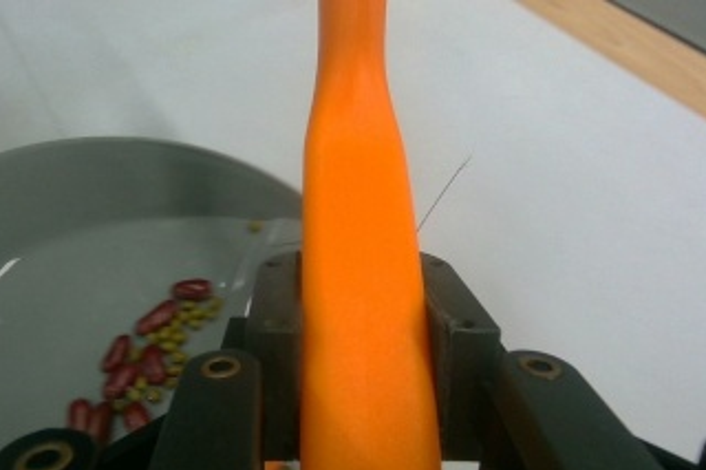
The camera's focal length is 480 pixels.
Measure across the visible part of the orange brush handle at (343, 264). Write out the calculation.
Physical span ~ 2.2 cm
Endpoints: (303, 264), (418, 264)
Apparent span = 418 - 303 = 115 px
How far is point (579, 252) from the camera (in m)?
0.211
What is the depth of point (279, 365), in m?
0.078
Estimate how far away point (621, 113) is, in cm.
26.4
